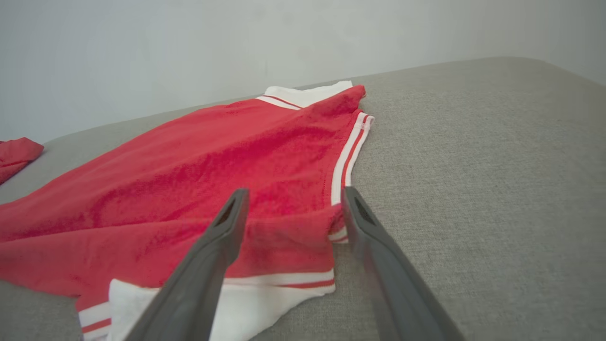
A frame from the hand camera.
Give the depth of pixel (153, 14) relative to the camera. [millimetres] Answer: Pixel (153, 14) has a depth from the camera of 493 mm.
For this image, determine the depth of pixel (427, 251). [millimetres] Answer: The distance between the lens and pixel (427, 251) is 141 mm.
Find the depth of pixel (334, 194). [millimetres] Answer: Seen from the camera, pixel (334, 194) lies at a depth of 181 mm.
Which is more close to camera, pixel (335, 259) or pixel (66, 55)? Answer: Comparing how far pixel (335, 259) and pixel (66, 55) are from the camera, the nearer is pixel (335, 259).
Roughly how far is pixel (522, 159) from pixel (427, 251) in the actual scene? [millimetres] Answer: The Euclidean distance from pixel (522, 159) to pixel (427, 251) measures 120 mm.
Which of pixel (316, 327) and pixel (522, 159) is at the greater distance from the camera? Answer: Seen from the camera, of pixel (316, 327) and pixel (522, 159) the further one is pixel (522, 159).
